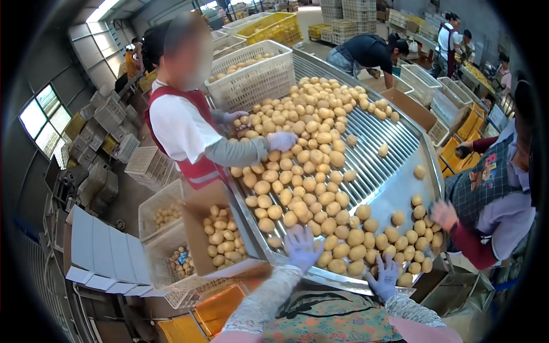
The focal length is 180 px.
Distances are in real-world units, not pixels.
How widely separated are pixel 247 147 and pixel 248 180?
18.7 centimetres

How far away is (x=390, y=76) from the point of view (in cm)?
122.5

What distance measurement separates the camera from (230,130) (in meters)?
0.953

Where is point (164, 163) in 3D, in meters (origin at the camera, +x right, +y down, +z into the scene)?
(-1.151, -0.031, 1.581)

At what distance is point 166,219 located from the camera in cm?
127.3

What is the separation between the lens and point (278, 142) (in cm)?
71.9

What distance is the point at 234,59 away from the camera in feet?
3.364

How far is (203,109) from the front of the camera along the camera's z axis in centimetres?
63.0

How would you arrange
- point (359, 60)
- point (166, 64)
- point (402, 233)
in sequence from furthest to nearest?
1. point (359, 60)
2. point (402, 233)
3. point (166, 64)

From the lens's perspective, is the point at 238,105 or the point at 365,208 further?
the point at 238,105

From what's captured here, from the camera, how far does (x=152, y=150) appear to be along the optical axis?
1.539m

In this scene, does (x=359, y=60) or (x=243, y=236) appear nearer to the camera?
(x=243, y=236)

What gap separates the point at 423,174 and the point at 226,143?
0.894m

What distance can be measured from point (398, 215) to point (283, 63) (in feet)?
3.148

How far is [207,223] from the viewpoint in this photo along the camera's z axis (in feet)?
2.873

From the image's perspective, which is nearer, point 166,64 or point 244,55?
point 166,64

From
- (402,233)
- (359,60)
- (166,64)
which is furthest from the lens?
(359,60)

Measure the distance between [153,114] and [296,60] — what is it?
50.69 inches

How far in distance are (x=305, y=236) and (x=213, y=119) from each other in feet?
2.348

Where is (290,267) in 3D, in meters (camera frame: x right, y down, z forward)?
(0.048, 0.300, 0.461)

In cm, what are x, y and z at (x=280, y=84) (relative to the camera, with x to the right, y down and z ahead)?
(3.6, -50.1, 99.1)

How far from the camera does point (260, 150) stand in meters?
0.669

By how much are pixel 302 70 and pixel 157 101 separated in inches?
44.41
